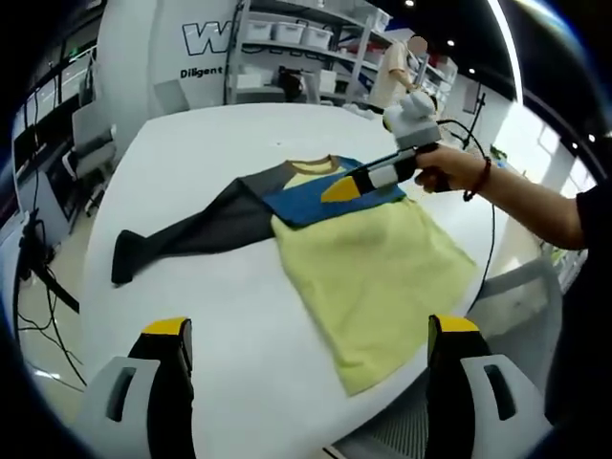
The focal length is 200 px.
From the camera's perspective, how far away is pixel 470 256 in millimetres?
345

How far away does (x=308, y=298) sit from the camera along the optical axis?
0.232 m

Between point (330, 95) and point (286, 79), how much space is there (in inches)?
23.75

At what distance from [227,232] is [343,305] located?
0.613 ft

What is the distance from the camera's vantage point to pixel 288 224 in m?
0.307

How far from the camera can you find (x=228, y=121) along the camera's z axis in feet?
2.077

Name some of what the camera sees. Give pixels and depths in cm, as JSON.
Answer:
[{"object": "garment", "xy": [369, 263], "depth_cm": 28.5}, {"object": "white table", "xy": [210, 144], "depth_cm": 47.7}, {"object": "grey sleeve", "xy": [190, 229], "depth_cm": 25.3}]

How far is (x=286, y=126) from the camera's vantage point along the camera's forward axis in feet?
2.153

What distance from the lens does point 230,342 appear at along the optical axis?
0.583 feet

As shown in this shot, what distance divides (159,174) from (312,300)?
1.379ft

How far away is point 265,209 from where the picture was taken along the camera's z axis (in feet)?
1.052

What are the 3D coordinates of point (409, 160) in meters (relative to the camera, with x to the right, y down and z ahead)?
(0.126, -0.088, 0.227)

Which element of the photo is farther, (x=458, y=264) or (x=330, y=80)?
(x=330, y=80)

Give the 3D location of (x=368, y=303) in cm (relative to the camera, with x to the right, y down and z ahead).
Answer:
(7.4, 9.4, 23.9)

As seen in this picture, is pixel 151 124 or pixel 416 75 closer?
pixel 151 124

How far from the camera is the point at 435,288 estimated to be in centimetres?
27.2

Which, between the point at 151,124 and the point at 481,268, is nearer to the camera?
the point at 481,268

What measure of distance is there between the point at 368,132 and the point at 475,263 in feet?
2.329
